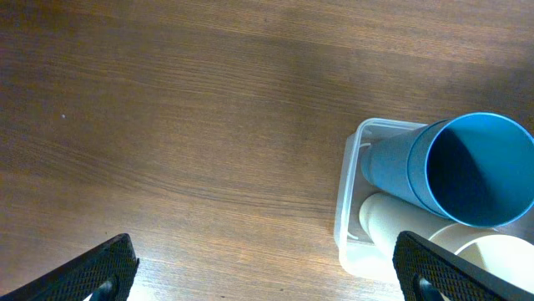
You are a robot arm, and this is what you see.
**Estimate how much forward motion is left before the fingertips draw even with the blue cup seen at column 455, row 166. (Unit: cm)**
18.4

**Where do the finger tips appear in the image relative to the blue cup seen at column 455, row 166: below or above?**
below

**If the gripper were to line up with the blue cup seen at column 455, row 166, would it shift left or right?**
right

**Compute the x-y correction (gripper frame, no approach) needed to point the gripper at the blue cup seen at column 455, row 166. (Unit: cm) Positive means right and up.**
20.4, -7.1

